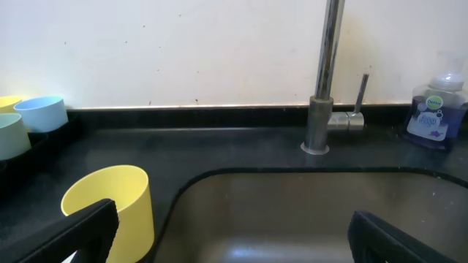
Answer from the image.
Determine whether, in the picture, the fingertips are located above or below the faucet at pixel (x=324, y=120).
below
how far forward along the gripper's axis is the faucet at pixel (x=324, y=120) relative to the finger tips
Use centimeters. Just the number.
26.9
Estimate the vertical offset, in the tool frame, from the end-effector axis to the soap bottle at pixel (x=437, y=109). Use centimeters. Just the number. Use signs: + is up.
-7.1
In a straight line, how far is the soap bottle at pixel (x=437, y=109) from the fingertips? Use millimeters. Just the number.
441
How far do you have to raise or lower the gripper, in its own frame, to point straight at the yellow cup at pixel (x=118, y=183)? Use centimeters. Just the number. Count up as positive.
-10.0
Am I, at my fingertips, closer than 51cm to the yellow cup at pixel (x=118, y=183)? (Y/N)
Y
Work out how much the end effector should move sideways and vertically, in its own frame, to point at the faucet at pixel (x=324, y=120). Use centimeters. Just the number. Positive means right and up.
+13.6, -8.1
